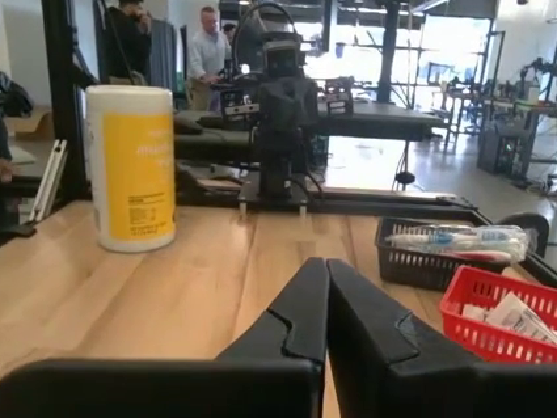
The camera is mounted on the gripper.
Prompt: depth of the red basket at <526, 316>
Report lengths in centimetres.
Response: ~38.1 cm

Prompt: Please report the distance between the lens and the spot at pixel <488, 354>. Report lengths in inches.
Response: ~14.0 in

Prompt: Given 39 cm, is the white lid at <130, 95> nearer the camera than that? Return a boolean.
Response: False

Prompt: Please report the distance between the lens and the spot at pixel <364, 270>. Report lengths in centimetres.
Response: ~55.6 cm

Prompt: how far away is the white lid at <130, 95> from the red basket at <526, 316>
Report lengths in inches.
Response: ~19.0 in

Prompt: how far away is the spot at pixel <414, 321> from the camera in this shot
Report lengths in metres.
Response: ~0.071 m

